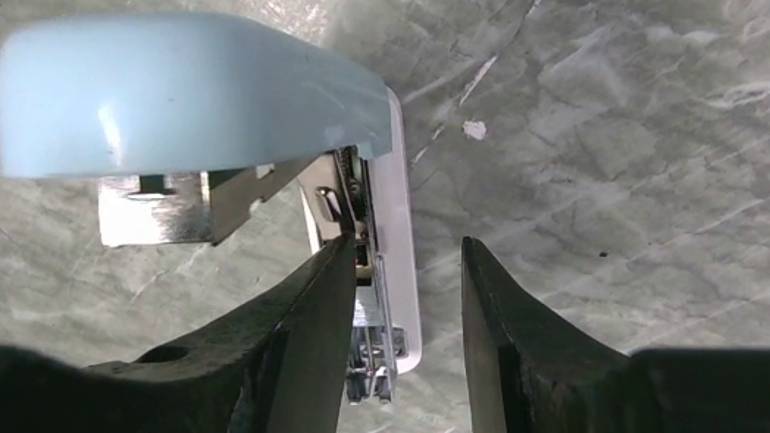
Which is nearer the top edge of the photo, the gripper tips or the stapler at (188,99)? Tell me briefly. The stapler at (188,99) is closer to the top edge than the gripper tips.
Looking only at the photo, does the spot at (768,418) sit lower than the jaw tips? Yes.
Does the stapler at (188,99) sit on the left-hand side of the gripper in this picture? Yes
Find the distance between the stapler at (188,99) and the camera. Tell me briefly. In camera coordinates, the stapler at (188,99) has a depth of 5.5 cm.
